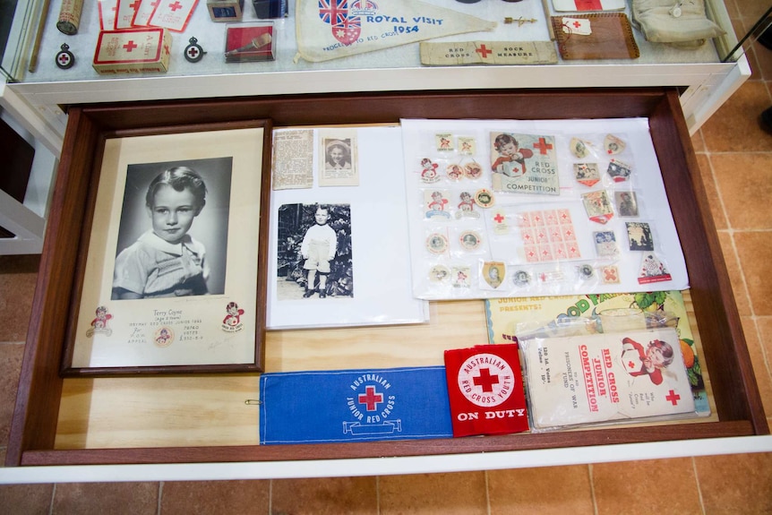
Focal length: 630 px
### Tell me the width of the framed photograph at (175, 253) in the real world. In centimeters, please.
I'd estimate 21.9 centimeters.

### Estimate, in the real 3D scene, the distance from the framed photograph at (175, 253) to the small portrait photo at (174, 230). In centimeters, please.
Roughly 3.1 centimeters.

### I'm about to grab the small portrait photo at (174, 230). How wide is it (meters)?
I'd say 0.136 meters.

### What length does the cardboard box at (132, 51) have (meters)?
Probably 0.090 meters.

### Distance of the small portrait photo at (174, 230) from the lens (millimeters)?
Roughly 758 millimeters from the viewpoint.

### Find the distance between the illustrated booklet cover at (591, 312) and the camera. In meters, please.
Roughly 0.748 meters.

